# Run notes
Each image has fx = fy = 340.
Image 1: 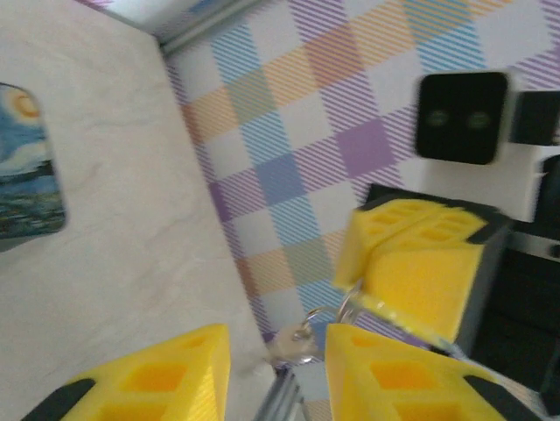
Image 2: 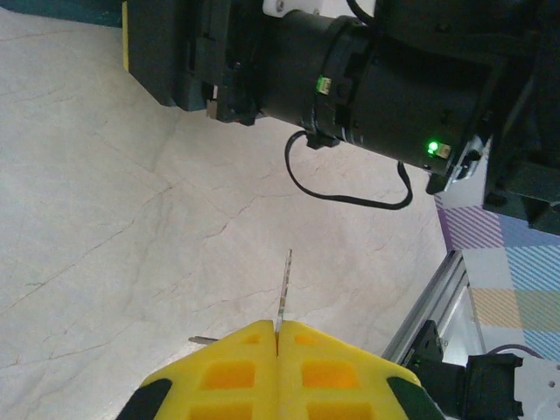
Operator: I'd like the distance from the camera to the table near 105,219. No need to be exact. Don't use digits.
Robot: Twenty-one centimetres.
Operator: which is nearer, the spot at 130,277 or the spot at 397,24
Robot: The spot at 397,24.
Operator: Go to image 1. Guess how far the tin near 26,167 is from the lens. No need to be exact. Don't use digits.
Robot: Twenty-eight centimetres.
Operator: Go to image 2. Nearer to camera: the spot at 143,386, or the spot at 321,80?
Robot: The spot at 143,386.
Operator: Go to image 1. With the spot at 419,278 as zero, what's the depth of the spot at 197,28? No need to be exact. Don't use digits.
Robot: Fifty-six centimetres.
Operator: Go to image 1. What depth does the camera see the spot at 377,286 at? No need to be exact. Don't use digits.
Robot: Eleven centimetres.
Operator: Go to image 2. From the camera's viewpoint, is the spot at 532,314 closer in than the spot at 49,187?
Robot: No.
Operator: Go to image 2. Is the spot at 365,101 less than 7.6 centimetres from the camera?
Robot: No.
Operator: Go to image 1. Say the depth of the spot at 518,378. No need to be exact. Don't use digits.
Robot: Fourteen centimetres.
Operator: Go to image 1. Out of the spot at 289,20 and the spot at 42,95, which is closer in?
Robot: The spot at 42,95.
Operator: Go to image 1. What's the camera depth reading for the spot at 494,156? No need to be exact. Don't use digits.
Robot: Sixteen centimetres.
